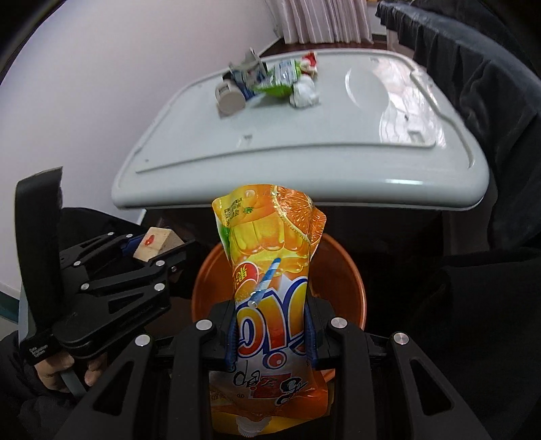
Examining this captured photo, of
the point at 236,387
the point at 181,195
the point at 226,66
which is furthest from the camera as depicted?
the point at 226,66

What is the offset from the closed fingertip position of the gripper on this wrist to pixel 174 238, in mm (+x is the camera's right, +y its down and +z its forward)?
(-84, -34, 33)

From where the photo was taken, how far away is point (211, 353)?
66mm

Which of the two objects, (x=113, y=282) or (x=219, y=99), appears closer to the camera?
(x=113, y=282)

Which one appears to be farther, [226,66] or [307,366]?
[226,66]

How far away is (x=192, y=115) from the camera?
36.5cm

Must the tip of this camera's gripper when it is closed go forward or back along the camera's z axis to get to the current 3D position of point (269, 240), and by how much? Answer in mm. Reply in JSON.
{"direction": "back", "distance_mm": 29}

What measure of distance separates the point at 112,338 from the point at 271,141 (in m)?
0.26

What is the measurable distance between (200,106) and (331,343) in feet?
1.59

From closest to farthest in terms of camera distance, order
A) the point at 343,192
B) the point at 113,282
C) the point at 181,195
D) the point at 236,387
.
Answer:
the point at 236,387, the point at 113,282, the point at 343,192, the point at 181,195

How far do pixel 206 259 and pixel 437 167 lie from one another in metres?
0.33

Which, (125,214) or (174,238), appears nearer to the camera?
(174,238)

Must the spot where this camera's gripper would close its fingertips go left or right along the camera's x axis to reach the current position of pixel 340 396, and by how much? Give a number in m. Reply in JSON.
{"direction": "right", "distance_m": 0.018}

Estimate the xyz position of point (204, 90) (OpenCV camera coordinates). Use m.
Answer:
(-0.176, -0.368, 0.420)

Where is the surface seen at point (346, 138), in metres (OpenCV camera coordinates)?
(0.086, -0.113, 0.218)

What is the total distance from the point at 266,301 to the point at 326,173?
0.16 m

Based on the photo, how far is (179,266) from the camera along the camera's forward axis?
15.2 centimetres

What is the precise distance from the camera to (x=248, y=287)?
93 millimetres

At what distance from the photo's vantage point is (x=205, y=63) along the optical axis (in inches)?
29.88

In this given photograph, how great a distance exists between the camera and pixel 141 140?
0.39m

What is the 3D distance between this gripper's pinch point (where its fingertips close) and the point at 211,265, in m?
0.20

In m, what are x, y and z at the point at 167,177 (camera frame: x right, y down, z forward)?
(-0.164, -0.088, 0.285)

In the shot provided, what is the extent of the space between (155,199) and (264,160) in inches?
6.94

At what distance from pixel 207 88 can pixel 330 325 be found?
0.57m

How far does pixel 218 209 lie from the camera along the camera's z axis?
0.12 m

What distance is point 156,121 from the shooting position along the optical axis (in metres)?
0.42

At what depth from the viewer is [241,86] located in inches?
11.82
